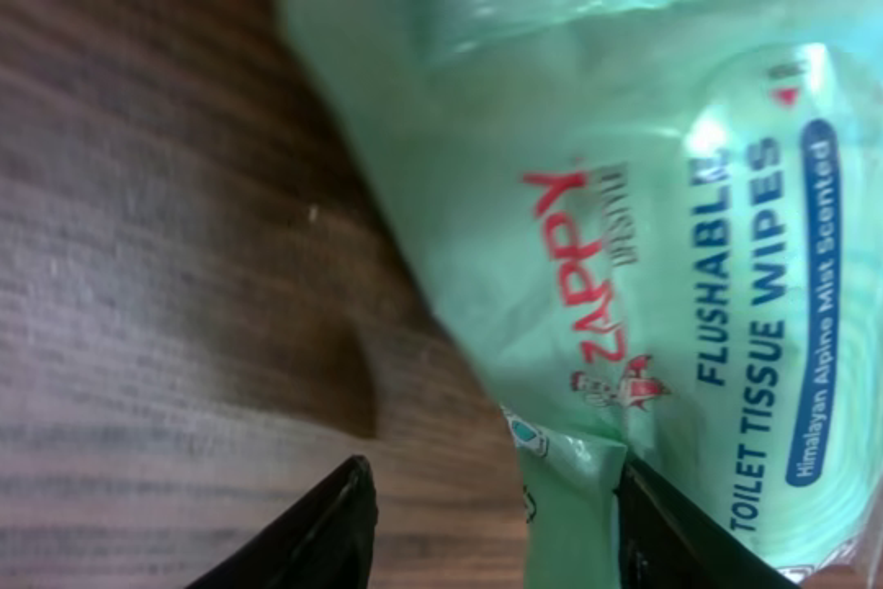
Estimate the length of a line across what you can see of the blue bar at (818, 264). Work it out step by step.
True size ~ 6.2 cm
Opposite edges: (809, 485), (825, 121)
Apparent size = sqrt((825 - 809)**2 + (485 - 121)**2) = 364 px
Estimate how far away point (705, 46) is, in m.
0.077
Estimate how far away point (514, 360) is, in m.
0.092
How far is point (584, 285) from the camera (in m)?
0.084
